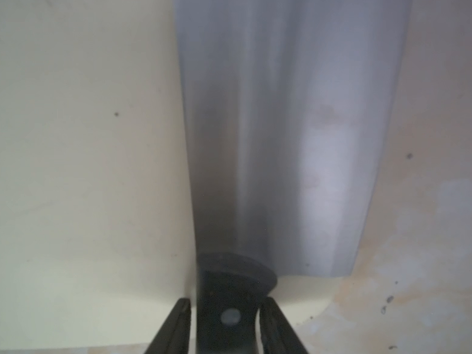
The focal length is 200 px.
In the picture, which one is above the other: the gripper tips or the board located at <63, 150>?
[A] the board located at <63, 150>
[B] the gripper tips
[A]
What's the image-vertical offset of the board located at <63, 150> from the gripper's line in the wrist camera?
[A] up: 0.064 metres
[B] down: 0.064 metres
[A]
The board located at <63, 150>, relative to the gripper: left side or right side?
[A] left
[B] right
[A]
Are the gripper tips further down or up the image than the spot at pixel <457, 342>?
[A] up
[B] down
[A]
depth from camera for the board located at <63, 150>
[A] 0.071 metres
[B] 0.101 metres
[A]
